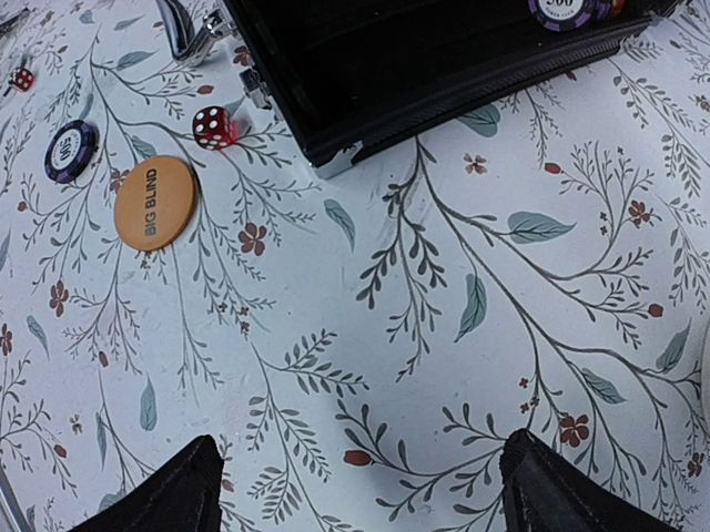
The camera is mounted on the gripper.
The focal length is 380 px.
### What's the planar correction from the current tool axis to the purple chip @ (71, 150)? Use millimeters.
Shift 168 millimeters to the left and 74 millimeters up.

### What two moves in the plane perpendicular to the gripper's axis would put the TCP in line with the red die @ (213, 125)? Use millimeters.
The in-plane displacement from the gripper axis to the red die @ (213, 125) amounts to 65 millimeters to the left and 78 millimeters up.

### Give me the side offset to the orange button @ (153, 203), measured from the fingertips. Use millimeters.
99 millimeters to the left.

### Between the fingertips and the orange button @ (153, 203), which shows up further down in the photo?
In the photo, the fingertips appear further down.

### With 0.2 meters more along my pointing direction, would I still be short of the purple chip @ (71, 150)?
no

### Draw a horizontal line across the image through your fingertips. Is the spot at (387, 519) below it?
Yes.

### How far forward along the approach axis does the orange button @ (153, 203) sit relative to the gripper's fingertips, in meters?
Estimated 0.098 meters.

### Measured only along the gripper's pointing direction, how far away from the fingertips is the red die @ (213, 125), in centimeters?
Approx. 10.3 centimeters.

